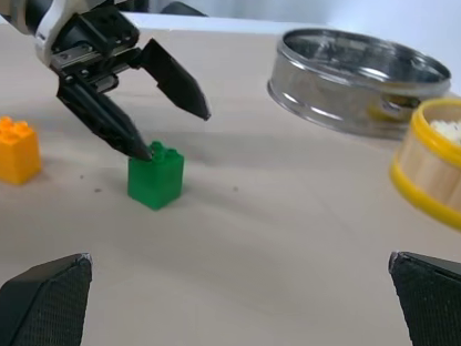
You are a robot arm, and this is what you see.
Which horizontal direction does the green cube seen at <156, 179> take toward the orange cube seen at <7, 142> in this image, right or left?
[A] right
[B] left
B
Is the width of the green cube seen at <156, 179> smaller than 0.7in?
[A] No
[B] Yes
A
